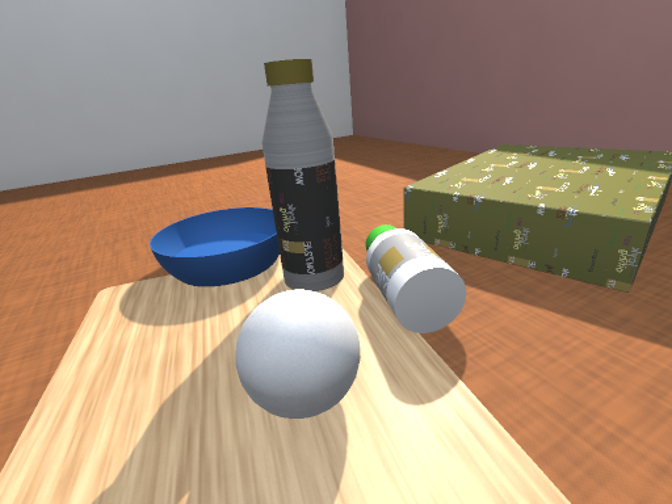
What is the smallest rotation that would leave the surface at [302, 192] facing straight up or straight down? 90 deg
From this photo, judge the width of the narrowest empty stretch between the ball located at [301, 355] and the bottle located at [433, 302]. 0.035 m
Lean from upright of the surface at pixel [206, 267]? 12 deg
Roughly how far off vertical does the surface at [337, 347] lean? 28 deg
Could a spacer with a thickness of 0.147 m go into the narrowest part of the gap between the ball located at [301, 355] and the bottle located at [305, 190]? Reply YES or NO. NO
